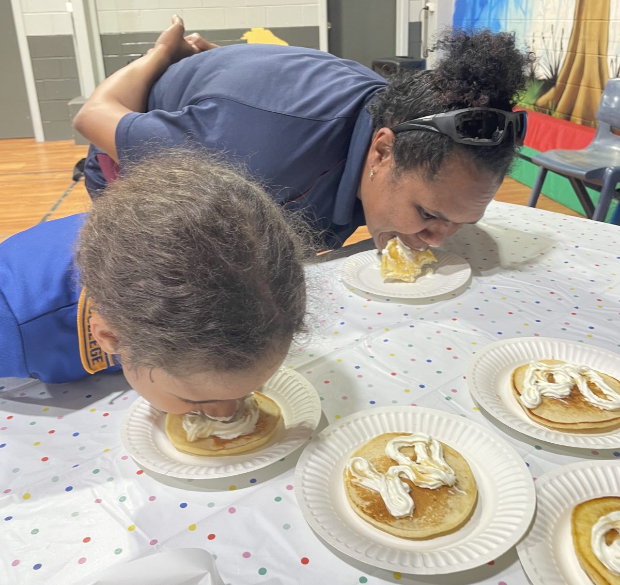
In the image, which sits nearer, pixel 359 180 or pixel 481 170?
pixel 481 170

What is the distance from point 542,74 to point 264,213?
4000 mm

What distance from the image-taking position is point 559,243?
1649 mm

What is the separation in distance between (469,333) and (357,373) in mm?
295

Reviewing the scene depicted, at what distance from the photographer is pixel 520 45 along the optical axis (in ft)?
13.6

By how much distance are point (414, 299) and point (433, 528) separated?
2.25 ft

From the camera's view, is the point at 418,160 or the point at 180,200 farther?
the point at 418,160

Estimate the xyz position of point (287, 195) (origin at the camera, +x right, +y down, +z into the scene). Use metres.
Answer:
(-0.06, -0.27, 1.51)

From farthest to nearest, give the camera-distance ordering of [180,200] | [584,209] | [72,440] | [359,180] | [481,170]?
[584,209], [359,180], [481,170], [72,440], [180,200]

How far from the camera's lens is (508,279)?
4.74ft

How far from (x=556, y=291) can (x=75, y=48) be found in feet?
19.3

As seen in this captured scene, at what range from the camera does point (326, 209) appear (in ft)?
5.34

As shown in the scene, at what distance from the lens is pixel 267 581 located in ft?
2.19

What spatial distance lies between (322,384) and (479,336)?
381 mm

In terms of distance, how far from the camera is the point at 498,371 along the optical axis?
1.05 meters

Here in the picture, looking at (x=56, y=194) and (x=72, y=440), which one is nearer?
(x=72, y=440)

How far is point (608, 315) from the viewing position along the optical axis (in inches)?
49.6

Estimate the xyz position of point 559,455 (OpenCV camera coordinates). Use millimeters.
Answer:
(394, 258, 859)

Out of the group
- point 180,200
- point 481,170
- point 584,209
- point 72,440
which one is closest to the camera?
point 180,200

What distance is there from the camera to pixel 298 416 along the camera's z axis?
2.98ft

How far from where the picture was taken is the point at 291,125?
1445 millimetres

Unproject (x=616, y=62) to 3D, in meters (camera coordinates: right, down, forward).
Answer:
(1.81, -1.36, 3.21)

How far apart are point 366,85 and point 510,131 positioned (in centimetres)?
45
